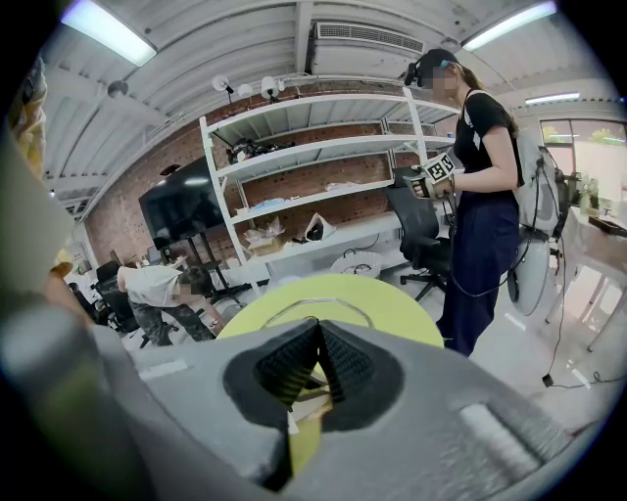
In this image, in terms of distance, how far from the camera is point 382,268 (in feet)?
5.185

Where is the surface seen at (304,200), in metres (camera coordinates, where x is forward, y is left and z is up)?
(1.230, 0.105, 0.403)

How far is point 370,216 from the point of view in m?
1.939

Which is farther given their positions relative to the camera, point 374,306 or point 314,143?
point 314,143

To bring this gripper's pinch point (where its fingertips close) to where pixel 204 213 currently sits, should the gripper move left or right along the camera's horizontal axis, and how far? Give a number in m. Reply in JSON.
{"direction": "left", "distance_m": 1.174}

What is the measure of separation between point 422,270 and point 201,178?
260.9 cm

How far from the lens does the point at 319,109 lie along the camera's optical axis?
3.755ft

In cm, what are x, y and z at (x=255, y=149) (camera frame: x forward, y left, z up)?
(109.1, 52.8, 84.6)

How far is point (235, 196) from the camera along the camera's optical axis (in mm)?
1704

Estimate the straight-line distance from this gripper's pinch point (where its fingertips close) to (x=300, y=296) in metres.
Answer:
0.433

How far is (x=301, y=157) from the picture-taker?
4.364 feet

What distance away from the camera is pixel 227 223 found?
1.213 meters

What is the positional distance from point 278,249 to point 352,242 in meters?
1.096

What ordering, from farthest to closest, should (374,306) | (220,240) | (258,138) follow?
1. (220,240)
2. (258,138)
3. (374,306)

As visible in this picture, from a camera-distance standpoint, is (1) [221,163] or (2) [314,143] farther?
(1) [221,163]

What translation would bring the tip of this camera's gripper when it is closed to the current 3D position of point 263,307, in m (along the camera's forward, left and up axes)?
(0.389, 0.185, -0.165)

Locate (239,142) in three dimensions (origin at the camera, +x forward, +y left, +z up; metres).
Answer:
(1.122, 0.716, 0.978)

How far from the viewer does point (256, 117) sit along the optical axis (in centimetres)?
104.3

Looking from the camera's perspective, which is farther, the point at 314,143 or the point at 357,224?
the point at 357,224

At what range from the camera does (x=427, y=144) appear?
1.427 m

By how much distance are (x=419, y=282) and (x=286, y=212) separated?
5.846 feet

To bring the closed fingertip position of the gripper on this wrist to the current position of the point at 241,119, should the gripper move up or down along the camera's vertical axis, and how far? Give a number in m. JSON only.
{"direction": "up", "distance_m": 1.139}

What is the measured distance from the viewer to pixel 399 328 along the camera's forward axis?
0.299 metres

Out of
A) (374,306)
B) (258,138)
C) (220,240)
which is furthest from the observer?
(220,240)

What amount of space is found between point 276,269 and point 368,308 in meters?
1.833

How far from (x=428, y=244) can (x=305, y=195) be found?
150.5 cm

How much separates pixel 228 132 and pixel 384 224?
6.103 feet
